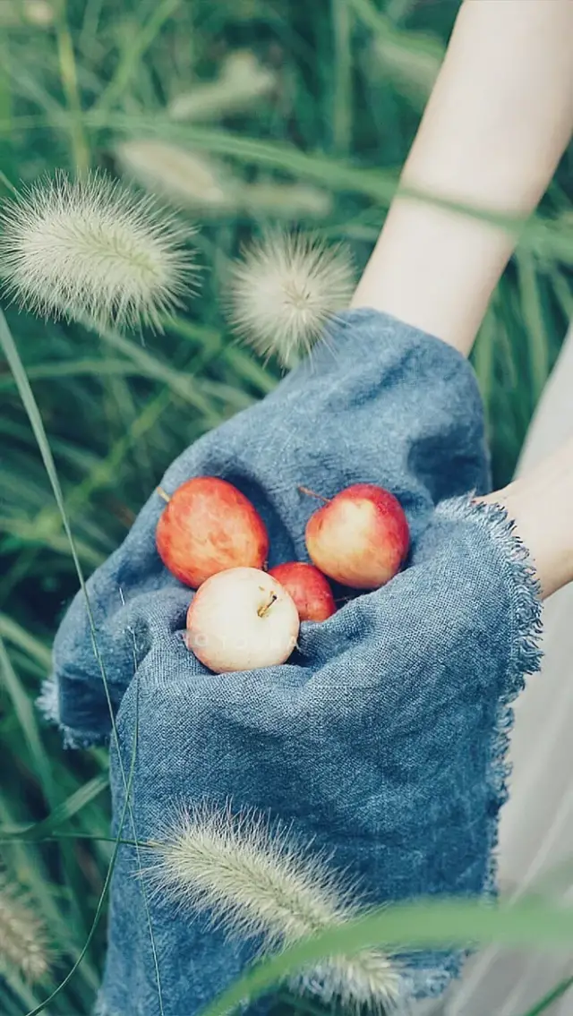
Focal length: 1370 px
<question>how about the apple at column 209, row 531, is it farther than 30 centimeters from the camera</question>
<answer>yes</answer>
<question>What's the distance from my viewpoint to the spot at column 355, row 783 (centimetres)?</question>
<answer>51.5</answer>
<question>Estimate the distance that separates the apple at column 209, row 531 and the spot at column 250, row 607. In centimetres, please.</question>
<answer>4.5</answer>
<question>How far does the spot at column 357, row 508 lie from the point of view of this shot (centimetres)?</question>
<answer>53.9</answer>
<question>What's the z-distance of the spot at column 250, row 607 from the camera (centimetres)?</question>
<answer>51.2</answer>
